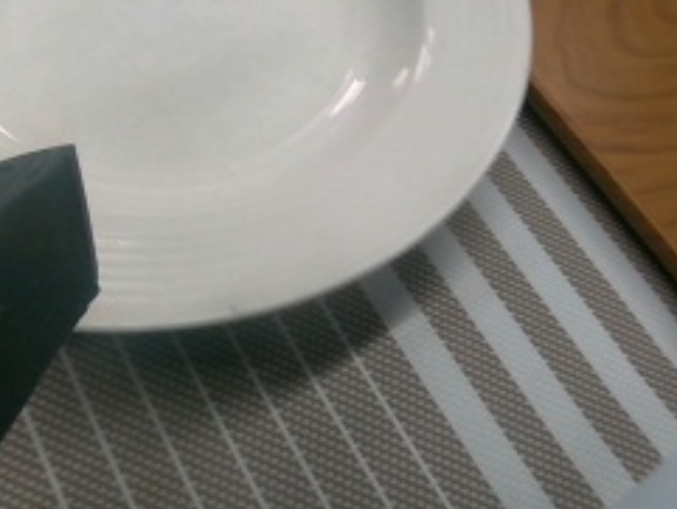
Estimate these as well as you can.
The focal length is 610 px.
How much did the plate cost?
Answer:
The photo can't show what the plate cost, so I can't tell.
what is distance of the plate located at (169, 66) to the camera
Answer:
184 millimeters
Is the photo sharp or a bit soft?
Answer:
The photo is a bit soft, with fine details slightly blurred.
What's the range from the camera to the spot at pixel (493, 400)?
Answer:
165 millimeters
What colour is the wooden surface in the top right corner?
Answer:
Orange-brown
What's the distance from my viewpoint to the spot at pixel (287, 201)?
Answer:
150 millimeters
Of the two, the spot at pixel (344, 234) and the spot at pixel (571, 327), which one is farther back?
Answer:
The spot at pixel (571, 327)
